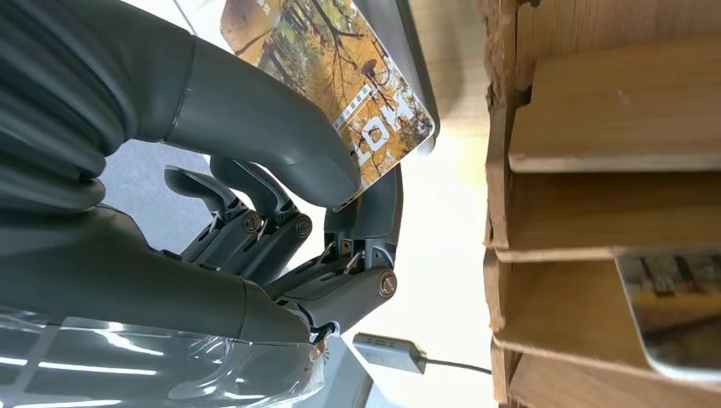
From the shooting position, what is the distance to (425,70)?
17.6cm

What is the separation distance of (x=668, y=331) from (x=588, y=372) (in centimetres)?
7.1

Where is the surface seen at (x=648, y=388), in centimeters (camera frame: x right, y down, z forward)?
(8.8, 5.5, 11.0)

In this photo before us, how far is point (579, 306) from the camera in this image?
10.1cm

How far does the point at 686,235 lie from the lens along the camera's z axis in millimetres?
76

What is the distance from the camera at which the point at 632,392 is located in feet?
0.363

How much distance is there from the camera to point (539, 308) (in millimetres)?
104

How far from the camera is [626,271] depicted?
0.237 ft

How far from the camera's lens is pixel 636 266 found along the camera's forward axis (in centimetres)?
7.3

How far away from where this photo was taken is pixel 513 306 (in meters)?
0.107

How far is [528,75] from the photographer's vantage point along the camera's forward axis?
4.55 inches

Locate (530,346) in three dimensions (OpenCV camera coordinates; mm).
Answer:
(46, 37, 97)

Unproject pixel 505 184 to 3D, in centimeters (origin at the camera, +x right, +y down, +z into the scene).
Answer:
(3.6, -0.6, 9.1)
